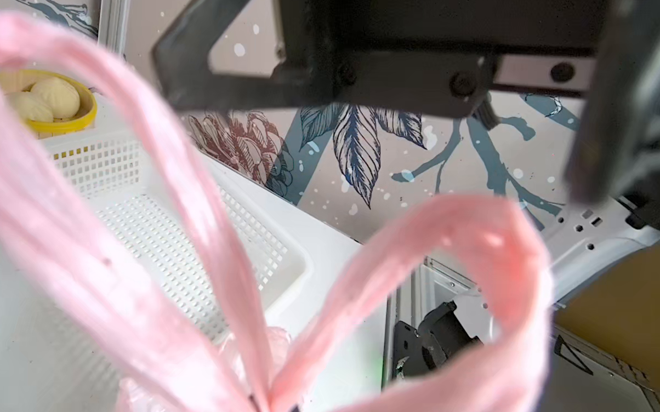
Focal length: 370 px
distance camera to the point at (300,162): 32 inches
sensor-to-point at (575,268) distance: 17 inches
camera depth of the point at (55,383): 13 inches
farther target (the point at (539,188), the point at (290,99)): the point at (539,188)
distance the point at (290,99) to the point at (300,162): 27 inches
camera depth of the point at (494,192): 30 inches
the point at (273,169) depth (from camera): 32 inches
